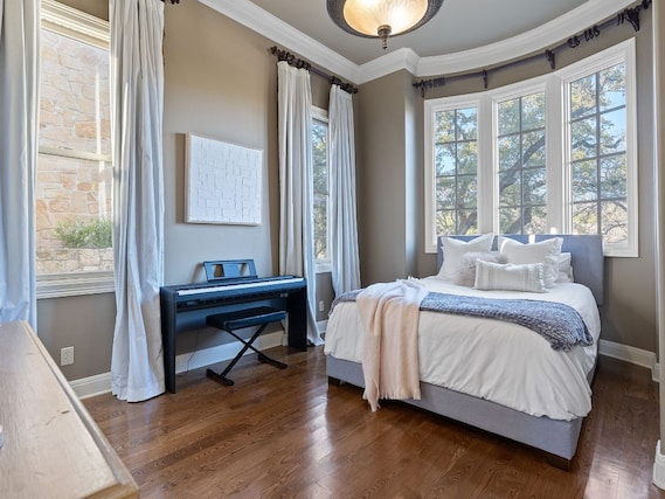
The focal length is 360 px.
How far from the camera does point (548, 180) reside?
12.1 ft

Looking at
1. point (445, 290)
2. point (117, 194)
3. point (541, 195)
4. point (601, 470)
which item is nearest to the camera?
point (601, 470)

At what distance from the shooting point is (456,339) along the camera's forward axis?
2.00 metres

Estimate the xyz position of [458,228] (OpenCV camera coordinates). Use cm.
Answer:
(151, -25, 430)

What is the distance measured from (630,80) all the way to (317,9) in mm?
2822

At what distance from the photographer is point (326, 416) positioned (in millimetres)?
2222

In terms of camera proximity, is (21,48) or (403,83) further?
(403,83)

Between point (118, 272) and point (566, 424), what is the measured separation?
2.74 metres

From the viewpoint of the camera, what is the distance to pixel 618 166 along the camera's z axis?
3221 mm

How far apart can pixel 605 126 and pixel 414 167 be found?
1882 millimetres

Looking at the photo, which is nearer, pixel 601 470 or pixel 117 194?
pixel 601 470

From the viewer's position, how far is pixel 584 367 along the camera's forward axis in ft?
6.26

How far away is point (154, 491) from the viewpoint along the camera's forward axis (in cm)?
158

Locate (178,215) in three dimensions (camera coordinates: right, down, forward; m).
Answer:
(-1.25, -0.28, 2.97)

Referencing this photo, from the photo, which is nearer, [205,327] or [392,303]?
[392,303]

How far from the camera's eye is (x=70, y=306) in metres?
2.45

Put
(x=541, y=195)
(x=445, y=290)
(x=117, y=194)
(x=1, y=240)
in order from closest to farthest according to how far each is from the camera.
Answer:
(x=1, y=240)
(x=117, y=194)
(x=445, y=290)
(x=541, y=195)

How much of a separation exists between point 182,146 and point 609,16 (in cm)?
388

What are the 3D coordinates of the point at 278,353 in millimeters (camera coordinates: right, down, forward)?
(-512, 994, 3477)

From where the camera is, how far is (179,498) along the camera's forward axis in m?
1.53

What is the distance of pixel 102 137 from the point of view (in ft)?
8.62

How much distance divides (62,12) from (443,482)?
3.54 meters

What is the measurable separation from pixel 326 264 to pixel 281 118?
1647 millimetres
